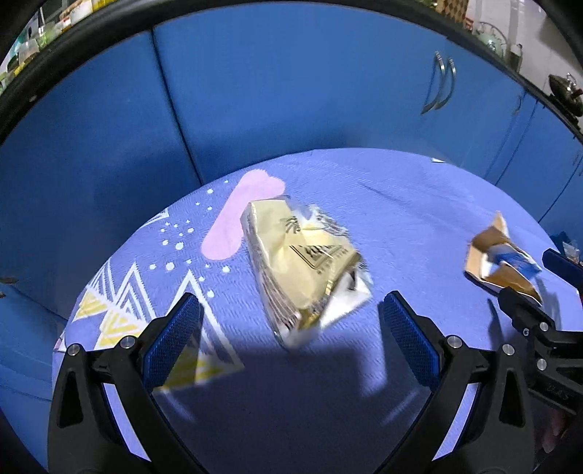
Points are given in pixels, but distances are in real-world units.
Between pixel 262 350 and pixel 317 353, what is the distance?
1.12 inches

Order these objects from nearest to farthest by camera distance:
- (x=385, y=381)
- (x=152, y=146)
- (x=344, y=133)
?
(x=385, y=381)
(x=152, y=146)
(x=344, y=133)

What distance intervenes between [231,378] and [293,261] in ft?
0.231

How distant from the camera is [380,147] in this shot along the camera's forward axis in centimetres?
29.5

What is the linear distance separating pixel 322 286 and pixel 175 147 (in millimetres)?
166

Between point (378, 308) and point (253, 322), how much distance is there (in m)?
0.070

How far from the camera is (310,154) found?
0.644 feet

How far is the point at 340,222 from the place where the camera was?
0.495 ft

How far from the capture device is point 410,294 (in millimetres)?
120

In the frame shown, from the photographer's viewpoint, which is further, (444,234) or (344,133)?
(344,133)

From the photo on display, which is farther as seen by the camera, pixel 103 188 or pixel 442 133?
pixel 442 133

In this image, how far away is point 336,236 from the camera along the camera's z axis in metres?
0.116

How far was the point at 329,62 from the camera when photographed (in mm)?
166

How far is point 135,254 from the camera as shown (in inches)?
5.37

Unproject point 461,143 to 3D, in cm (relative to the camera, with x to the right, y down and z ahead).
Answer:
(45.6, -24.3, 43.7)

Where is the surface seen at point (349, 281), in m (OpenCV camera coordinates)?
(0.030, 0.024, 0.111)

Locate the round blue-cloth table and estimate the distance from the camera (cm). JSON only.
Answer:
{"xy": [400, 203], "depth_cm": 16.2}

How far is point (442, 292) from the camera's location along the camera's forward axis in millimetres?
118
